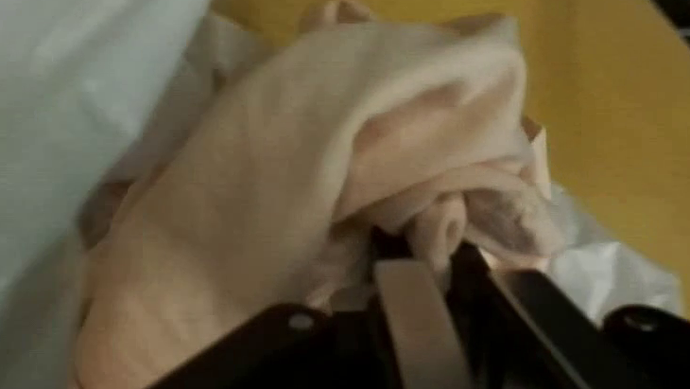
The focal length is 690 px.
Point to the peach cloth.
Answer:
(256,166)

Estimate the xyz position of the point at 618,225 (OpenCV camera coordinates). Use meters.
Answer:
(0.195, 0.022, 0.512)

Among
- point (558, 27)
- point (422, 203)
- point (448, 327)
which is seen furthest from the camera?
point (558, 27)

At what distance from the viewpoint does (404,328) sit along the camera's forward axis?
116 mm

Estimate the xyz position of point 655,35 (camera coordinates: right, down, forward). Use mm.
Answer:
(214, -111, 496)

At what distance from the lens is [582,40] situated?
449 mm

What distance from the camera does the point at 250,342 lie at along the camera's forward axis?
4.39 inches

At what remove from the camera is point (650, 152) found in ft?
1.708

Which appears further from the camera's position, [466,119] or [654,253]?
[654,253]

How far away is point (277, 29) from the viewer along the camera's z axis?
12.42 inches

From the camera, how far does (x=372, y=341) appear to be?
0.120 meters

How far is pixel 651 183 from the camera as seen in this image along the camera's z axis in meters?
0.530

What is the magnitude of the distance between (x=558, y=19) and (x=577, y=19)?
20 mm

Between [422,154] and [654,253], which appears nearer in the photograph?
[422,154]

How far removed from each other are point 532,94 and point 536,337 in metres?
0.338

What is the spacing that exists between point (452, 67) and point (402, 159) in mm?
22

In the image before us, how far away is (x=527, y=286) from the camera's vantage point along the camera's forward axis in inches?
5.22
